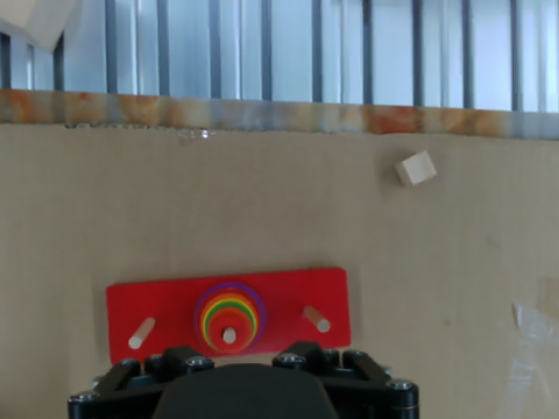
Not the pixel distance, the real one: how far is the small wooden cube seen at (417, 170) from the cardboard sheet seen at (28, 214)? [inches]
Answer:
11.6 inches
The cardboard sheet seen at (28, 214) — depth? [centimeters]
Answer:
40.1 centimeters
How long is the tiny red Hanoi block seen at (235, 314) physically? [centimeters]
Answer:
17.9 centimeters
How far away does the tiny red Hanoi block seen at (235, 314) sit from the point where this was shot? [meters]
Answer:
0.350 meters
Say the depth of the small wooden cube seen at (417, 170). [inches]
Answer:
15.5 inches
